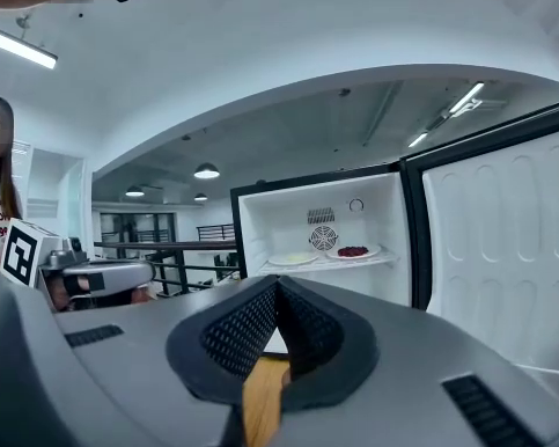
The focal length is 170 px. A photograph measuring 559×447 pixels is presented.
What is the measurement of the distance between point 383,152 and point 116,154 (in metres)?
6.20

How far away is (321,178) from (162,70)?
254.2cm

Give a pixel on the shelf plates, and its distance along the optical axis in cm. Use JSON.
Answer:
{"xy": [352, 251], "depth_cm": 47.2}

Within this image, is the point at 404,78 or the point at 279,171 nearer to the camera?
the point at 404,78

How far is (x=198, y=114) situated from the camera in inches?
53.91

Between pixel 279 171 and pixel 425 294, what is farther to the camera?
pixel 279 171

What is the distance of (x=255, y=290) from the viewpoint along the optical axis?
0.10 m

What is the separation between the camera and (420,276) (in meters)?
0.29

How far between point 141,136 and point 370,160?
211.72 inches

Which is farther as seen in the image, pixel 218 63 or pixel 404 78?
pixel 218 63

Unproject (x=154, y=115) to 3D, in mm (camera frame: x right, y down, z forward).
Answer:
(-1492, -1215, 1542)

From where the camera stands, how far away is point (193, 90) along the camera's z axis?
1359 mm

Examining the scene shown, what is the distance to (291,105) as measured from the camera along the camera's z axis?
2617 mm

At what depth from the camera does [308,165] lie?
4980 millimetres

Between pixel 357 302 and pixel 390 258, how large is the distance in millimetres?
389

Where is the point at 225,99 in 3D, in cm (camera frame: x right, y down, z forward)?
(-49.6, -109.7, 127.9)

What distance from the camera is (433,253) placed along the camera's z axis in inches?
10.47

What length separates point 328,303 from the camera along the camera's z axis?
79 millimetres
